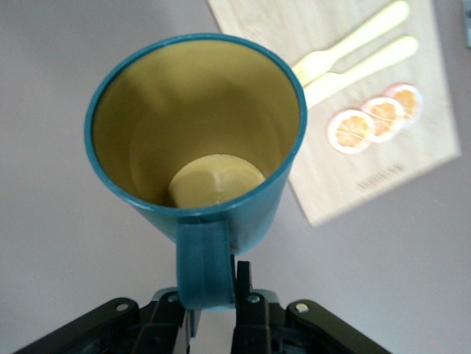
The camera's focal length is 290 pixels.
If a depth cutoff kept only the closer of the handle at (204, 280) and the cup, would the handle be kept? Answer: yes
Would the handle need a longer hook than the cup to pull it in to the camera? Answer: no
Scanning the photo from top to bottom, do you reach the handle before the cup? Answer: no
With scissors working down from the picture's top, which of the handle or the cup do they reach first? Answer: the cup
